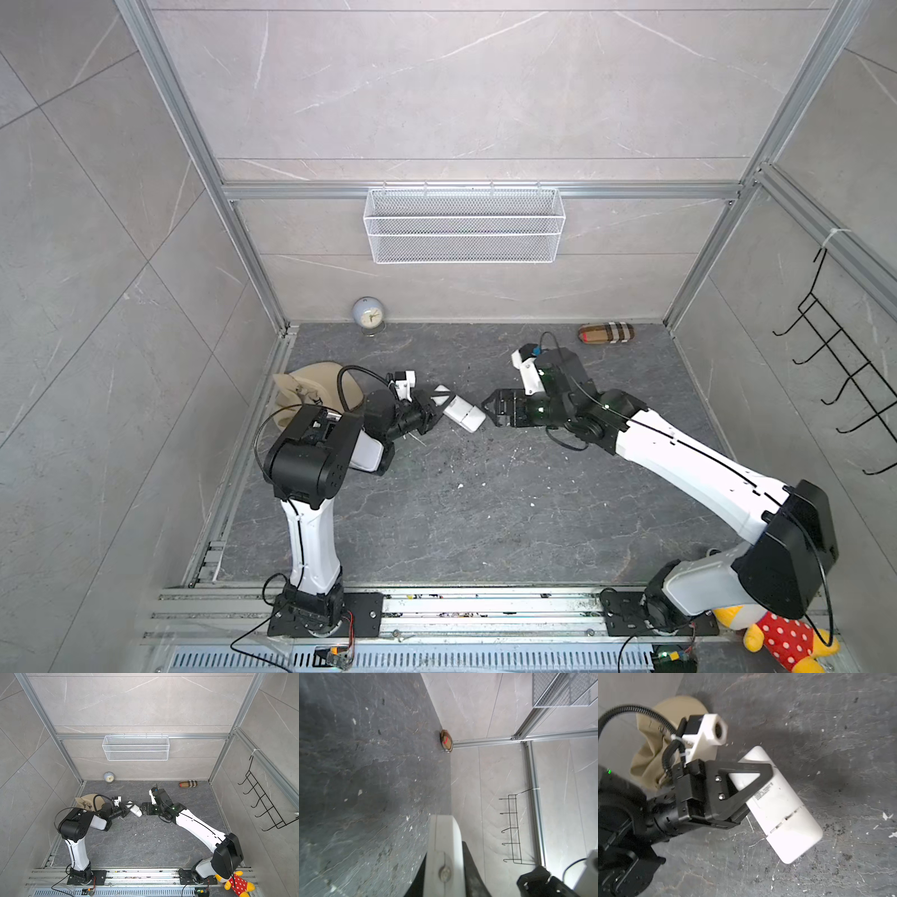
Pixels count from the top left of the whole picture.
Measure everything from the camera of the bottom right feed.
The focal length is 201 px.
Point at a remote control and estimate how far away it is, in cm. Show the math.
Pixel: (784, 814)
Opposite edges: (754, 818), (793, 790)
Span in pixels = sqrt((793 - 754)**2 + (818 - 790)**2) = 48 px
Actual span ~ 5.3 cm
Depth = focal length * actual span / span in pixels = 201 * 5.3 / 48 = 22.2 cm
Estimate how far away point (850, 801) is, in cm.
28.8
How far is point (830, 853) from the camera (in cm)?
28.4
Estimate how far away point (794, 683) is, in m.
0.385
